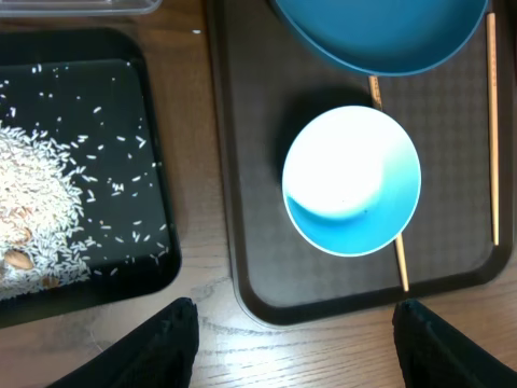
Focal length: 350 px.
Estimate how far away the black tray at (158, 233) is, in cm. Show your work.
True size ≈ 20.9 cm
Edges: (52, 30), (65, 312)
Size in the image = √((65 - 52)² + (312 - 30)²) = 282 px
Depth = focal length · true size / size in the image = 350 · 20.9 / 282 = 25.9 cm
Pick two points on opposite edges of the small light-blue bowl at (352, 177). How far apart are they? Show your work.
True size ≈ 12.3 cm
Edges: (351, 106), (351, 257)
Size in the image = 257 - 106 = 151 px
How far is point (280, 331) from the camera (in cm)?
32.6
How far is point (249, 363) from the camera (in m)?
0.321
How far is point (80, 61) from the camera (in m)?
0.261
